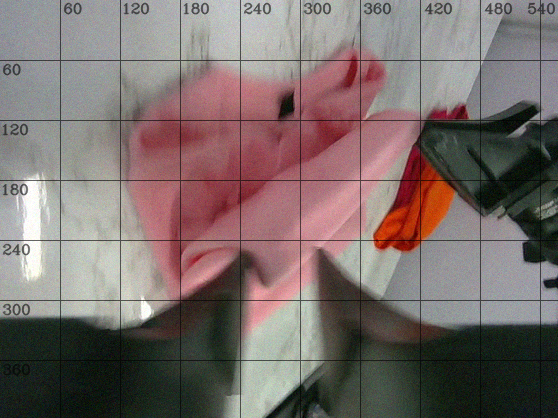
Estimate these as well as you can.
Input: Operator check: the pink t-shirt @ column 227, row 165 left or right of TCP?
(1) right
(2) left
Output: 2
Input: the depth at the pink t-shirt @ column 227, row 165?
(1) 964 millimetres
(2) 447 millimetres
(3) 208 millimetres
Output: 3
